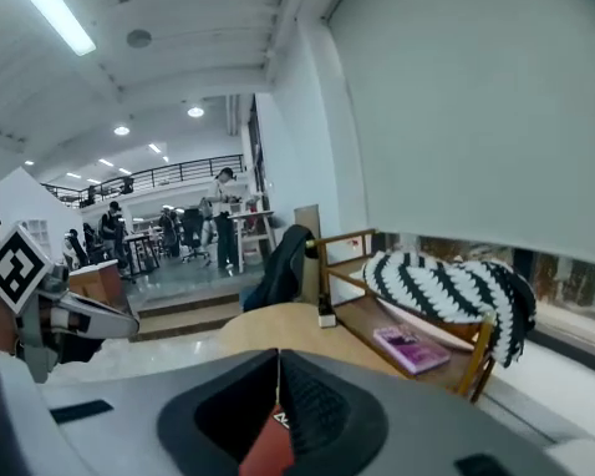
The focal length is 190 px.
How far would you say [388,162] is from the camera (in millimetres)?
1000

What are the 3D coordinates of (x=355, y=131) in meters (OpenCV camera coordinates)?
(0.395, -0.722, 1.185)

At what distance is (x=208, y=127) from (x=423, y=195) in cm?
572.0

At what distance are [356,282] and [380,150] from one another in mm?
841

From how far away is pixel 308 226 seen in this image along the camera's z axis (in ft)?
5.791

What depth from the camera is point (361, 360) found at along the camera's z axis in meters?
0.499

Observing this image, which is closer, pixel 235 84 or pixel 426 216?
pixel 426 216

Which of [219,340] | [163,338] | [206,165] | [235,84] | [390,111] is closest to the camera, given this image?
[219,340]

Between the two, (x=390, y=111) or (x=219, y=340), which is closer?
(x=219, y=340)

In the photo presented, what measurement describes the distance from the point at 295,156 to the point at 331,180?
0.721 m

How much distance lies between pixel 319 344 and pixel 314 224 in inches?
44.83

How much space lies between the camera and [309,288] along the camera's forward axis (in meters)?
1.658

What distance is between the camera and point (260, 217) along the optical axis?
2.469 metres

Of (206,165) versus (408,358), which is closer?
(408,358)

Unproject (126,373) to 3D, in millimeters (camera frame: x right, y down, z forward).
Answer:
(-1300, 1011, 889)

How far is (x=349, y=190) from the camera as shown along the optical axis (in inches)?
47.63

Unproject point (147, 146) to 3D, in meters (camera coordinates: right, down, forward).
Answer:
(-4.227, -2.744, 4.255)

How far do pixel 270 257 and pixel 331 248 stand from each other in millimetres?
473

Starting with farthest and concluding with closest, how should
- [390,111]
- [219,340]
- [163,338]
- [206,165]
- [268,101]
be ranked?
1. [206,165]
2. [268,101]
3. [163,338]
4. [390,111]
5. [219,340]

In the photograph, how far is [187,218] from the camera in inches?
139.21

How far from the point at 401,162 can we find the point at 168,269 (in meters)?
3.824

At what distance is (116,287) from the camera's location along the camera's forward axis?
1.580 metres

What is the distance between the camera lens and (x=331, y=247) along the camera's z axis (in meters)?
1.446
